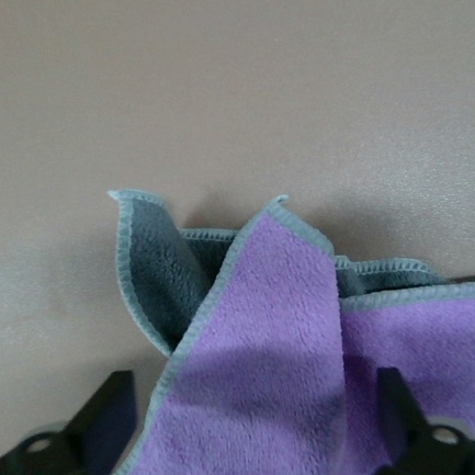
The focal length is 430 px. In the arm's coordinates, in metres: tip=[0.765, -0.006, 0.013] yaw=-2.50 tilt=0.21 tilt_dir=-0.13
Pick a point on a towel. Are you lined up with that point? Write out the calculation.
Towel: at (293, 373)
Spot straight below the gripper: (257, 375)
Gap right in the picture: about 0.016 m
Gap up in the picture: about 0.006 m
Picture right, in the arm's axes = (cos(yaw), sin(yaw)) = (cos(-2.50), sin(-2.50)) = (-0.801, -0.598)
Picture up, in the arm's axes = (-sin(yaw), cos(yaw)) = (0.598, -0.801)
Move = gap right * picture right + gap up * picture up = 0.016 * (-0.801, -0.598) + 0.006 * (0.598, -0.801) = (-0.009, -0.014) m
New position = tip + move = (0.765, -0.006) + (-0.009, -0.014) = (0.756, -0.020) m
Distance to move = sqrt((-0.009)^2 + (-0.014)^2) = 0.017 m
Lined up (within 0.02 m)? 0.017 < 0.02, so yes
